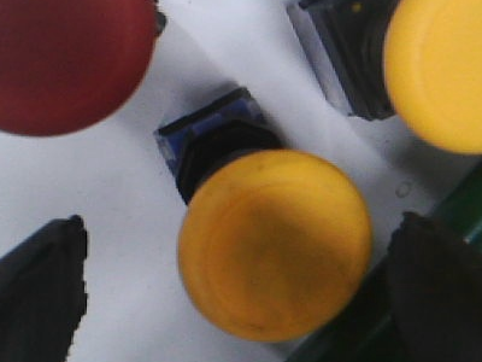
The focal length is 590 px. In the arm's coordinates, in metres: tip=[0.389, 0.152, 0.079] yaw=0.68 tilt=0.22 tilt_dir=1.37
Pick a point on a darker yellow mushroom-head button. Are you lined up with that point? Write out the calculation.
Darker yellow mushroom-head button: pixel (274, 243)
Where the gripper would land: (239, 293)
Gap right in the image ~ 0.005 m
Gap up in the image ~ 0.011 m
Image right, in the arm's axes = (cos(yaw), sin(yaw)) = (cos(0.68), sin(0.68)) = (0.778, 0.629)
Image up, in the arm's axes = (-sin(yaw), cos(yaw)) = (-0.629, 0.778)
Move = gap right * image right + gap up * image up = 0.005 * (0.778, 0.629) + 0.011 * (-0.629, 0.778) = (-0.003, 0.012) m
New position = tip + move = (0.389, 0.152) + (-0.003, 0.012) = (0.386, 0.164) m
Distance to move = sqrt((-0.003)**2 + 0.012**2) = 0.012 m
Lined up (within 0.02 m)? 0.012 < 0.02, so yes
